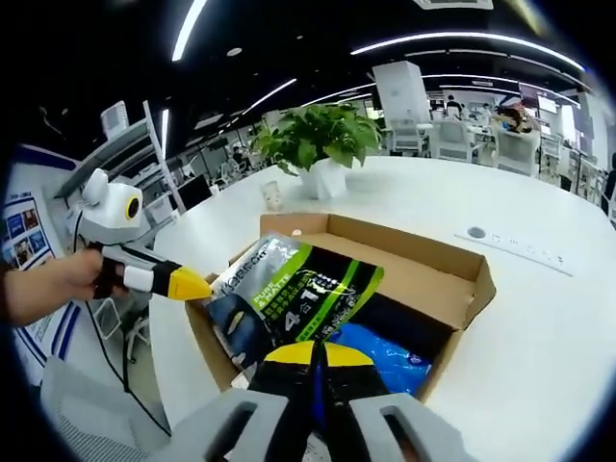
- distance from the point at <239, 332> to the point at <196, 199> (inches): 96.5
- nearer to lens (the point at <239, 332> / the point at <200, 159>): point at <239, 332>
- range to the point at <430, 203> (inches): 17.5
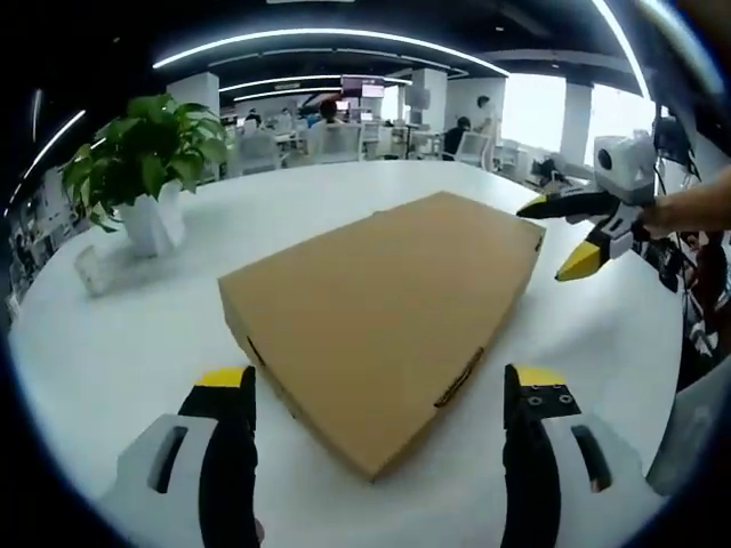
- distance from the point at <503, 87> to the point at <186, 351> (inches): 260.1
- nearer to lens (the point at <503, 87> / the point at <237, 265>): point at <237, 265>
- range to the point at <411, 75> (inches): 200.5
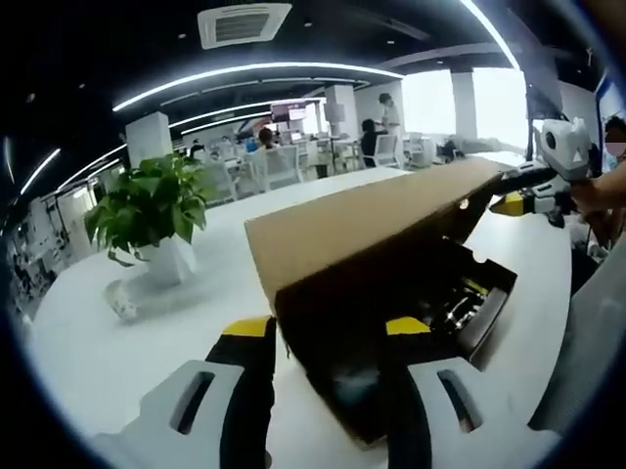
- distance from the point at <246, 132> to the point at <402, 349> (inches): 266.1
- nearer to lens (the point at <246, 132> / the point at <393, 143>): point at <393, 143>
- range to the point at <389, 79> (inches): 194.9
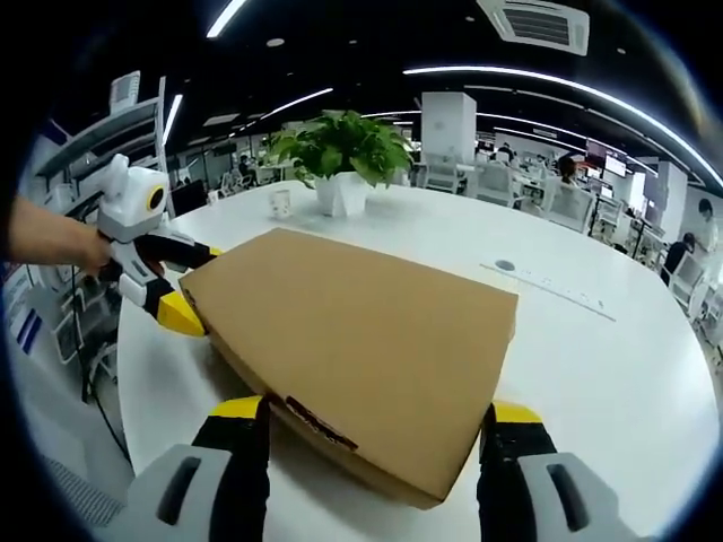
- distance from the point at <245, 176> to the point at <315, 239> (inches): 226.9
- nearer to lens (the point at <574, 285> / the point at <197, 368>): point at <197, 368>
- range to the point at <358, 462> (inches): 3.1
